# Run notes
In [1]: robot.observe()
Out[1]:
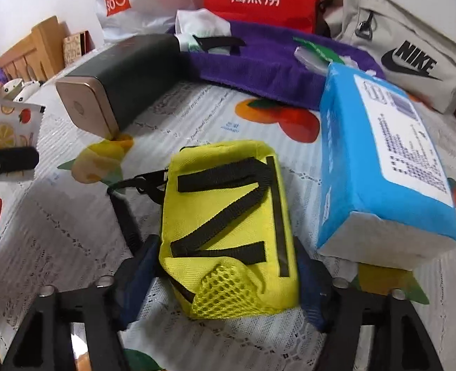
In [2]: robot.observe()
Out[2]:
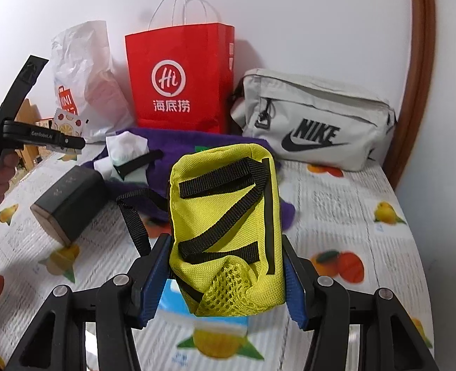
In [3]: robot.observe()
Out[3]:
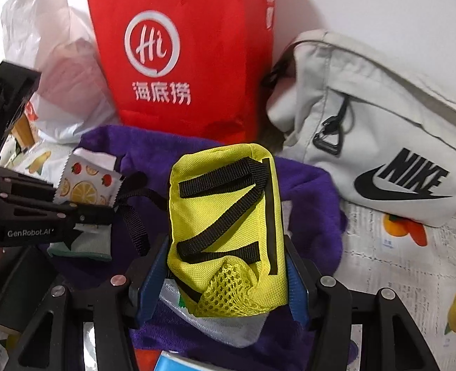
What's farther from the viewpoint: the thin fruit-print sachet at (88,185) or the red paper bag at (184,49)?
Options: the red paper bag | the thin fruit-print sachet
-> the red paper bag
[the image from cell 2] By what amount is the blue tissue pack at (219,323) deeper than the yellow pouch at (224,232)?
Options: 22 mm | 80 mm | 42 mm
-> 42 mm
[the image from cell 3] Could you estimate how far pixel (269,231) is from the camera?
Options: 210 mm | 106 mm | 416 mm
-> 106 mm
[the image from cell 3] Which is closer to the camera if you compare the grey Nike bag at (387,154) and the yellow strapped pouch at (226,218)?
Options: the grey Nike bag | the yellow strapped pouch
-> the yellow strapped pouch
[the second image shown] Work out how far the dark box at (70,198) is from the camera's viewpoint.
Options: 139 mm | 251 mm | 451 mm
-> 251 mm
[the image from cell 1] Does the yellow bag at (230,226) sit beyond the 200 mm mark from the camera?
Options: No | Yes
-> No
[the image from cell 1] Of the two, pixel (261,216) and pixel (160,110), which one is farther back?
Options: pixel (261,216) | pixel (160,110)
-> pixel (160,110)
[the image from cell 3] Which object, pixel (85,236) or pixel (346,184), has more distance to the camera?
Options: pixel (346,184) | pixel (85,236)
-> pixel (346,184)
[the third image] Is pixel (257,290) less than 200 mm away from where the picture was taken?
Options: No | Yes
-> Yes
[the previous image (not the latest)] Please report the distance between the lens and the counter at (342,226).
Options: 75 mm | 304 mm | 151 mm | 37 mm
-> 304 mm
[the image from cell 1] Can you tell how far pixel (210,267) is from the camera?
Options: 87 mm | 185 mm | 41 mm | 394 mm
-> 87 mm
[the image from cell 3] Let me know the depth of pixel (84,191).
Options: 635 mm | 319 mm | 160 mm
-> 160 mm
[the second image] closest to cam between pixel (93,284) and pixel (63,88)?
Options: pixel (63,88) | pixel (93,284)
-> pixel (93,284)
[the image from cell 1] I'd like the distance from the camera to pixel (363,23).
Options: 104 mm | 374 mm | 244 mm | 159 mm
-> 244 mm
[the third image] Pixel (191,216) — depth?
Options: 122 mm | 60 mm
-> 122 mm
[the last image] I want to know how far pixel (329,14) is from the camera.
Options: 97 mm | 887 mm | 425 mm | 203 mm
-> 203 mm
